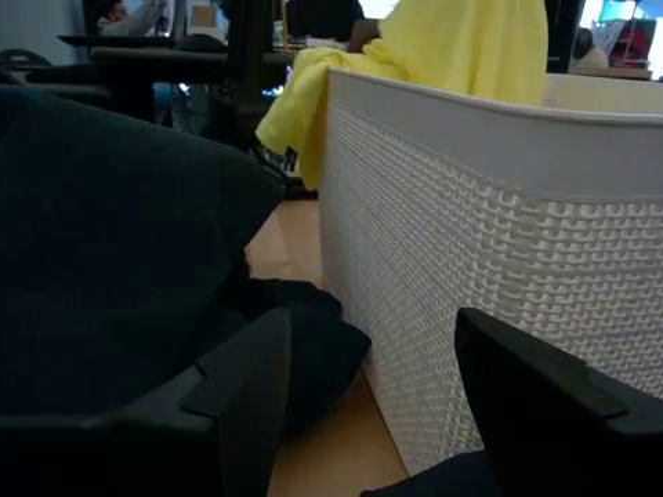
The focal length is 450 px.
depth to the white bin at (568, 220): 0.135 m.
required vertical end effector shift to the white bin, wrist frame: Up 0.017 m.
left or right from the gripper to the yellow cloth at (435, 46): Right.
the yellow cloth height off gripper centerline, wrist view: Up 0.080 m.
